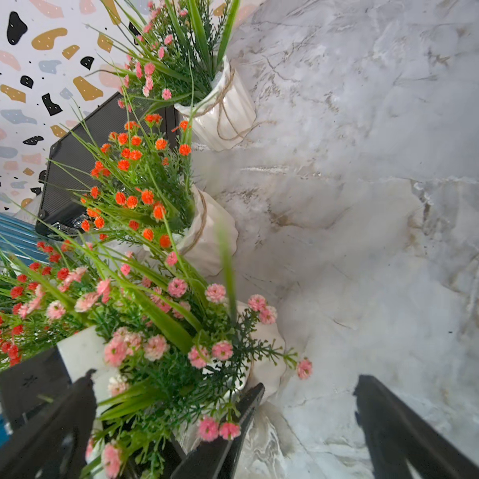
- Tell me how much farther the gripper must advance to line up with the neighbour pot at <225, 113>. In cm, please.
= 31.1
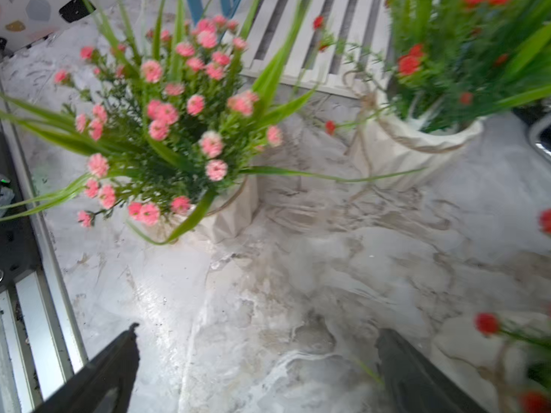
- Tell me how much farther the gripper must advance to line up with the pink plant at <215, 165>. In cm, please.
= 6.5
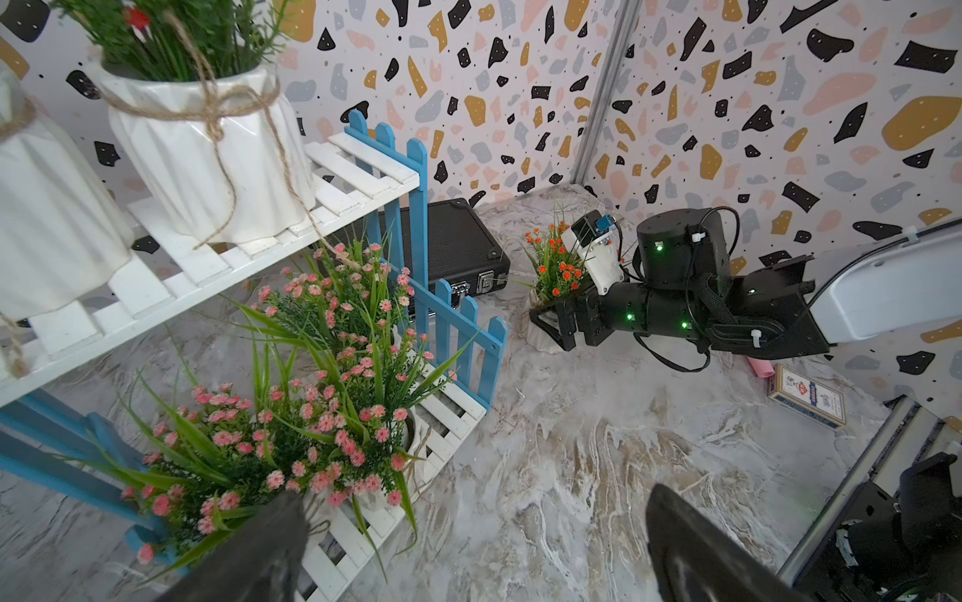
- Tell me how much farther the gripper must advance to line up with the neighbour pot at <172, 149>. In cm, please.
= 12.2
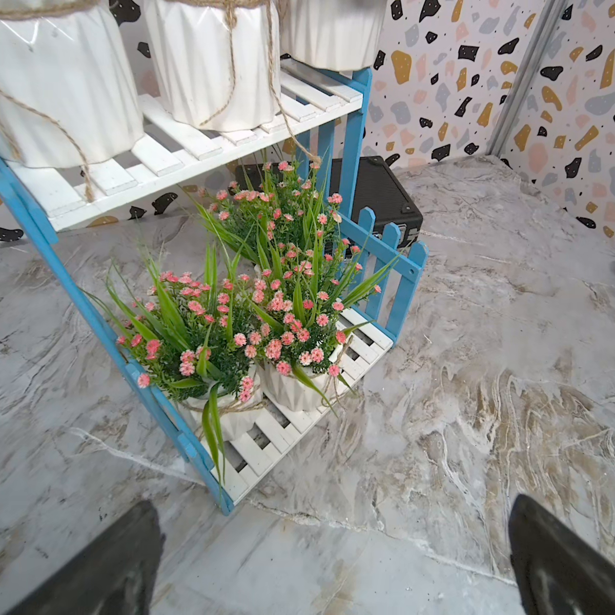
- Tell me how much farther the gripper must advance to line up with the rack at <324, 97>. In cm, please.
= 30.0
